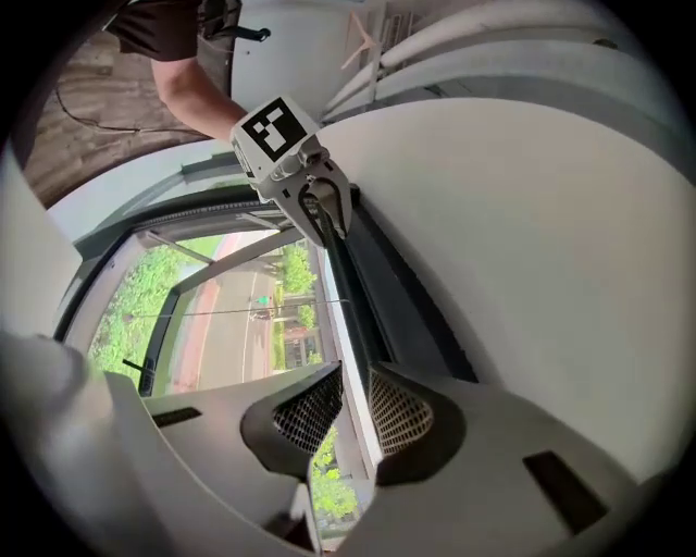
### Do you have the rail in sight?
Yes

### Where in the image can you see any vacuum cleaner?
Not in this picture

